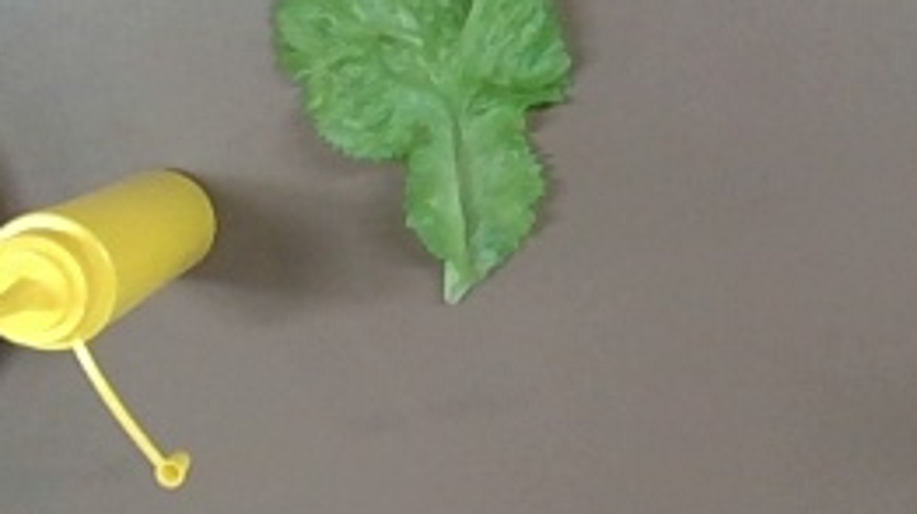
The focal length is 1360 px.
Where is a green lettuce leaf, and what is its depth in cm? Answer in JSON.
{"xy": [421, 43], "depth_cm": 57.1}
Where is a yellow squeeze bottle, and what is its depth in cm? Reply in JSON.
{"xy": [64, 270], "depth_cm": 46.1}
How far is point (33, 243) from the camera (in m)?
0.462
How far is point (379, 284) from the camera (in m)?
0.607
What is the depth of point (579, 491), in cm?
62.0
